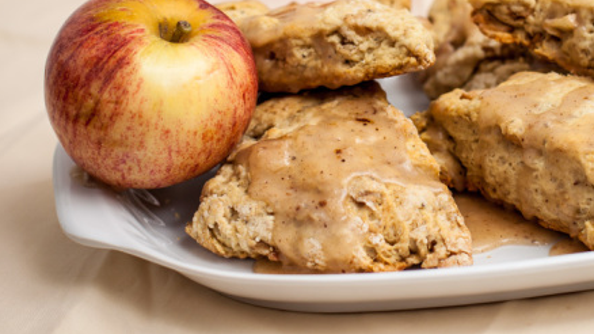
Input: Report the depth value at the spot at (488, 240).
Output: 0.544 m
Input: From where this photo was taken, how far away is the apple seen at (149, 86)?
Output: 0.523 m
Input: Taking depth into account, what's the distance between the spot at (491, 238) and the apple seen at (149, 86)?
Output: 0.122 m
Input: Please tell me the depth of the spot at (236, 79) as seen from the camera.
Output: 0.538 m
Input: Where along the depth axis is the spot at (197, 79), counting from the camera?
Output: 0.527 m
